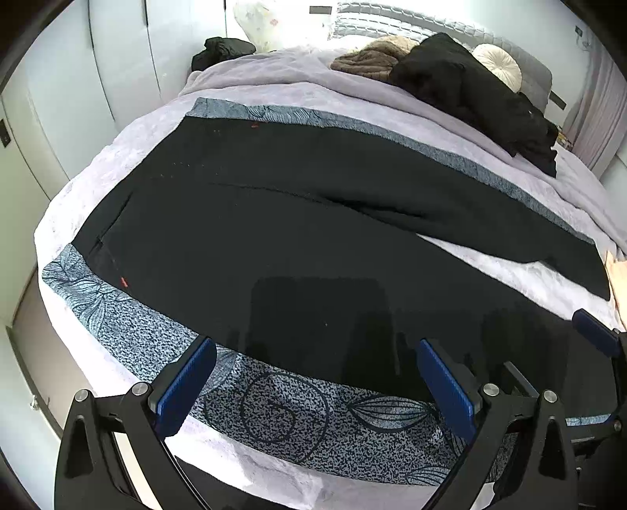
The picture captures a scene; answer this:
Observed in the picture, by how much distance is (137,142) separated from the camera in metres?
0.282

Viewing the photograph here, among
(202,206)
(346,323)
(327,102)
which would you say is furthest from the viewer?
(327,102)

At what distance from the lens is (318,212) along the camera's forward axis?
0.205 m

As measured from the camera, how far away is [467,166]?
0.284 metres

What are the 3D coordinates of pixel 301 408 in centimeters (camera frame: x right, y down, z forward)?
(-0.8, 8.2, 12.2)

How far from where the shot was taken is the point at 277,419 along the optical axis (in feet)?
0.386

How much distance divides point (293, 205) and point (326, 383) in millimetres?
146

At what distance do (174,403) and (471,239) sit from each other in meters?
0.265

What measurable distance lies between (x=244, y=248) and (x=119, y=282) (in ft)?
0.387

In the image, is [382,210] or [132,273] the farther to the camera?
[382,210]

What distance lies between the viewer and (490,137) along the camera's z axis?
1.105ft

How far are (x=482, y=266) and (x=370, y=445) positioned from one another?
0.187 metres

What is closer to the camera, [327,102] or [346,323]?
[346,323]

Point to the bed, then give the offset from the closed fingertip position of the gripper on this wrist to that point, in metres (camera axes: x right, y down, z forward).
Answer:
[274, 86], offset (-0.083, -0.395, 0.254)

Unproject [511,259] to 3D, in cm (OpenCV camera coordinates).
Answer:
(21.6, -0.8, 20.3)

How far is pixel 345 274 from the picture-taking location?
0.174m

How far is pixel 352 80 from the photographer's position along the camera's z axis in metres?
0.387

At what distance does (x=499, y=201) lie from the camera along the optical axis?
0.251 meters
